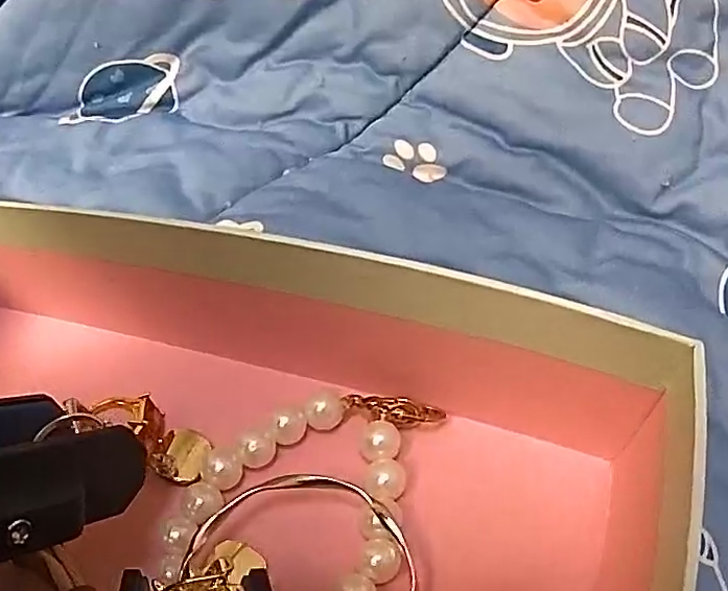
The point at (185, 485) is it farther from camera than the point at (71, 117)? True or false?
false

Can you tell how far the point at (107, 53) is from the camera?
9.1 inches

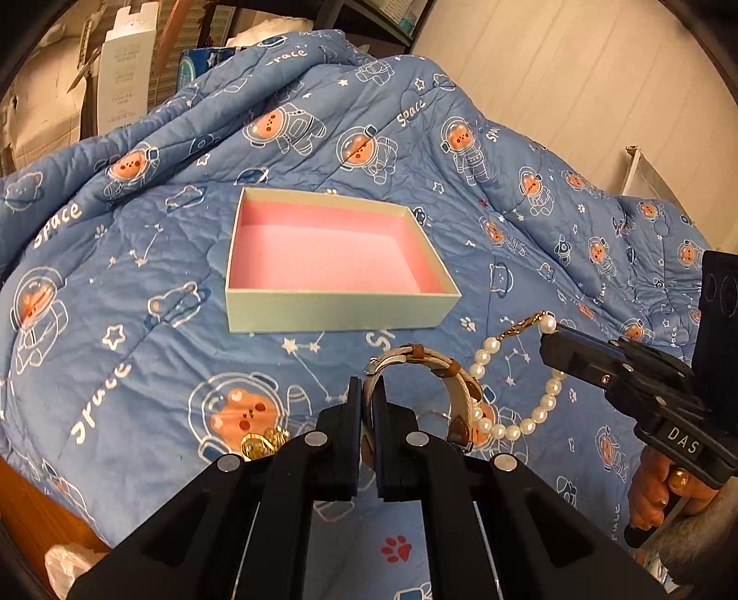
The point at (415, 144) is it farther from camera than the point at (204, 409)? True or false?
true

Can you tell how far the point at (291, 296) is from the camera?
7.6 inches

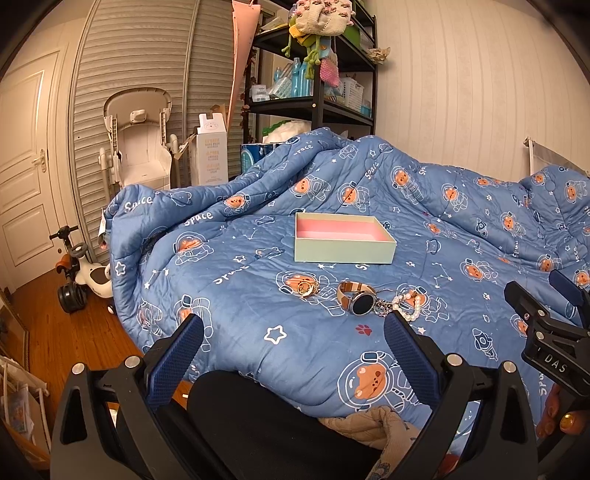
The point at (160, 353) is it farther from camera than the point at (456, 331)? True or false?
false

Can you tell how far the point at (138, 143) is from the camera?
43.5 inches

